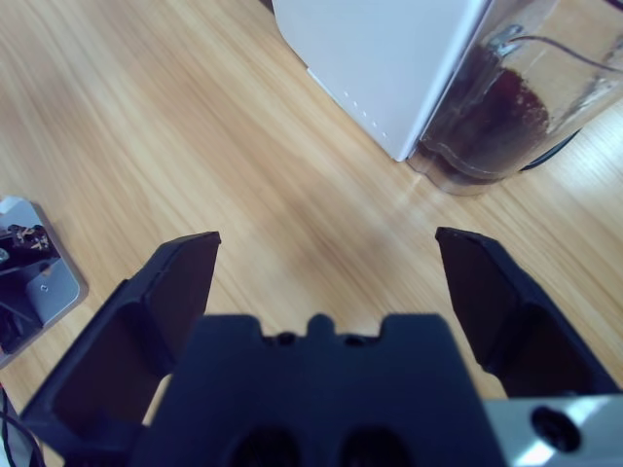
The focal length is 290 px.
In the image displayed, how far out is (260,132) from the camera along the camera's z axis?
259 millimetres

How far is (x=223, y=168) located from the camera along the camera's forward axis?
254 millimetres

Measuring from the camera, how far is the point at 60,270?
23.4 cm

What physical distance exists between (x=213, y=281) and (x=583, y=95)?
0.250 meters

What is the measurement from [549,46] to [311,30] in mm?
171

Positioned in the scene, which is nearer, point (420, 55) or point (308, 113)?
point (420, 55)

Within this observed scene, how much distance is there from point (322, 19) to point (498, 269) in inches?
8.12

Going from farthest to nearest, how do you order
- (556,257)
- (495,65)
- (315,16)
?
(556,257), (315,16), (495,65)

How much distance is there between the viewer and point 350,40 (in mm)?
188

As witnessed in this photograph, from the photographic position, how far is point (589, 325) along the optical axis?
0.221 m

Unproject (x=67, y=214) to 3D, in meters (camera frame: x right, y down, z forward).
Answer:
(-0.222, -0.029, 0.251)

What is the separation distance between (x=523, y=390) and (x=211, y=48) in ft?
1.128

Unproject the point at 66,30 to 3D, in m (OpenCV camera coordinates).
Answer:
(-0.265, -0.228, 0.288)

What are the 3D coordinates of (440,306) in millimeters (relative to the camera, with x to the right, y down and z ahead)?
(95, 47, 228)

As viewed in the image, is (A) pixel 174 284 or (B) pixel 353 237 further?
(B) pixel 353 237

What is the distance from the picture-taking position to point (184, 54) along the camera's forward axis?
276 millimetres

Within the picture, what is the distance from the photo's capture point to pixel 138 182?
0.254 m

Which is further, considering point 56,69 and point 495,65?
point 56,69

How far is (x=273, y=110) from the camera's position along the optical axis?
263 mm

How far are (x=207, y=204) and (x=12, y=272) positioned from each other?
156 mm

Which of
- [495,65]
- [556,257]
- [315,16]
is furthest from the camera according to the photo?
[556,257]

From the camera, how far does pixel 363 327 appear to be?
22.8 cm

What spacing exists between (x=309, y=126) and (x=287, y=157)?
34mm
